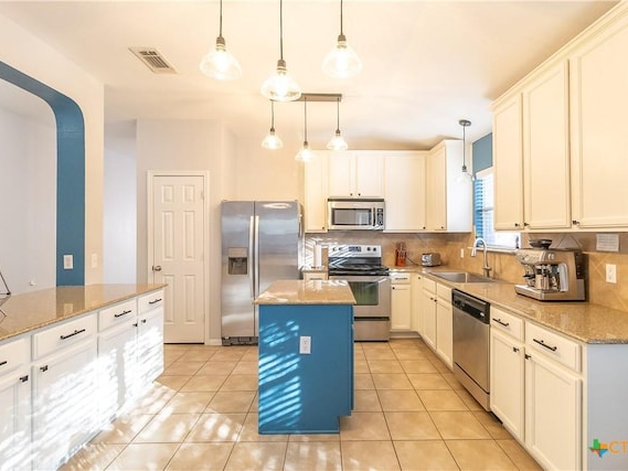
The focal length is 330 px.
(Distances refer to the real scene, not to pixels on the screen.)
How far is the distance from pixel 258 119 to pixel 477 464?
3745mm

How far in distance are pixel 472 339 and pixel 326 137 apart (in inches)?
121

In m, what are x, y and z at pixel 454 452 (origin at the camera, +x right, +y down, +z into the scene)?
(0.88, 1.36, 1.99)

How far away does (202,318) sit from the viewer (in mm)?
4064

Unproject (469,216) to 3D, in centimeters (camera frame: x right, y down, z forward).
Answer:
(196, -24, 398)

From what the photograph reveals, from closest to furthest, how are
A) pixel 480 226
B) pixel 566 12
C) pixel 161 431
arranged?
1. pixel 566 12
2. pixel 161 431
3. pixel 480 226

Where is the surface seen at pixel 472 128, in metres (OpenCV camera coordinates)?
(1.86, -1.25, 3.70)

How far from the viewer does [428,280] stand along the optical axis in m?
3.64

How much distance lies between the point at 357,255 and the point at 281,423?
8.87 feet

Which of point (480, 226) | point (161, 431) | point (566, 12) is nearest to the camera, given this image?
point (566, 12)

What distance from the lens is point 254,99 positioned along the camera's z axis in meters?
3.30

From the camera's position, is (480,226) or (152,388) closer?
(152,388)

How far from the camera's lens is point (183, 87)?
3079 millimetres

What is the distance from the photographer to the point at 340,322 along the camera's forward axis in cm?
222

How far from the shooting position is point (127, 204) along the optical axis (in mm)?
6035

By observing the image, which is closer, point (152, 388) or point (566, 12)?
point (566, 12)

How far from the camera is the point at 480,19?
1957mm

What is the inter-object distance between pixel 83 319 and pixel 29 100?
9.42 ft

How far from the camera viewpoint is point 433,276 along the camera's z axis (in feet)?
11.5

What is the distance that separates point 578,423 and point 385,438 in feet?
3.69

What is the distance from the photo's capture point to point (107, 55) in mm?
2578

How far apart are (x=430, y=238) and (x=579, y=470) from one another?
11.2 ft

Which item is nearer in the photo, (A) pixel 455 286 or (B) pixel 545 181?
(B) pixel 545 181
